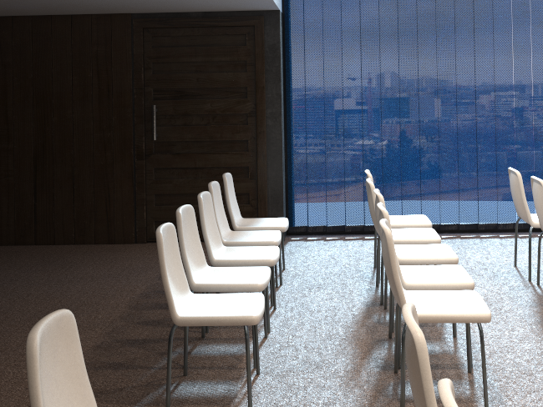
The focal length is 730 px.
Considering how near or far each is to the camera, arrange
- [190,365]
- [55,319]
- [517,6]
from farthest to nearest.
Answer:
[517,6]
[190,365]
[55,319]

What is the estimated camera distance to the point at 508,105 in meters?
7.73

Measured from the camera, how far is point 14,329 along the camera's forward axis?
5.34 metres

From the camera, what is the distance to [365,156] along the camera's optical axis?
7.93 metres

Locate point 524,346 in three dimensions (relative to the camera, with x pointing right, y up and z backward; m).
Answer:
(1.56, -0.87, -4.63)

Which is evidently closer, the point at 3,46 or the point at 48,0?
the point at 48,0

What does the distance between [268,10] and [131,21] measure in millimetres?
1474

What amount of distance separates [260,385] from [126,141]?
428 centimetres

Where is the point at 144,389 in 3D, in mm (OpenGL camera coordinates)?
(-679, -986, -4244)

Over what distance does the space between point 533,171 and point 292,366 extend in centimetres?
450

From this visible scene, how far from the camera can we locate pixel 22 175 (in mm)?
8043

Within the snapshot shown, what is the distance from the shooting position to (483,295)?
5.73 meters

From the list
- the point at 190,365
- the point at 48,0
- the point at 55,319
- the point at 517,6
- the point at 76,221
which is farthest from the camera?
the point at 76,221

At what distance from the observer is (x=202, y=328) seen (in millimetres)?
5004

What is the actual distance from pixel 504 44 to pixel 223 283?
473cm

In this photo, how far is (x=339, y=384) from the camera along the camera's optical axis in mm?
4185

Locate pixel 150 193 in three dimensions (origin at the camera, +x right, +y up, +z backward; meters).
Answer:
(-1.28, 0.12, -7.99)

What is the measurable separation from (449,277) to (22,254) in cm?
480

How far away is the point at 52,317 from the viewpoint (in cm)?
250

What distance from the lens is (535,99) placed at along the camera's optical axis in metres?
7.67

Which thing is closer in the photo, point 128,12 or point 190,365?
point 190,365

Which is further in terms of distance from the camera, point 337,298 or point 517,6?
point 517,6

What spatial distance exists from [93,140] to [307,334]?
392 cm
